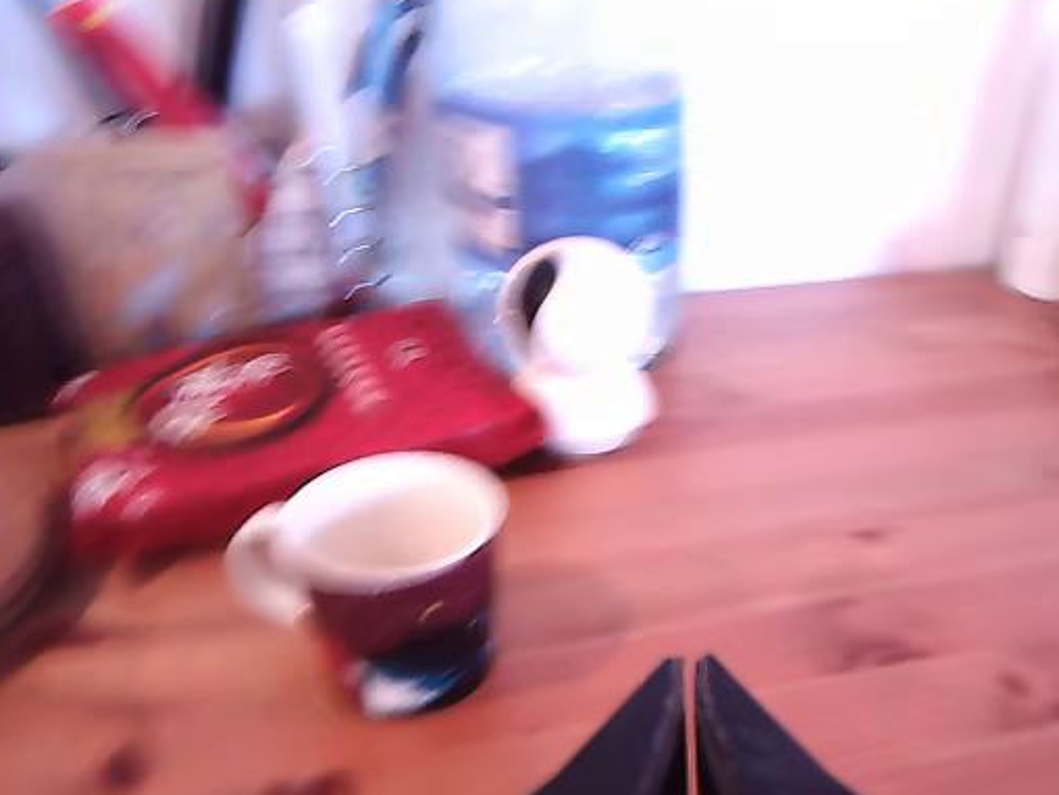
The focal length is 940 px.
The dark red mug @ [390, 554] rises 8 centimetres from the work surface.
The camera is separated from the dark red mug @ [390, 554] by 40 centimetres.
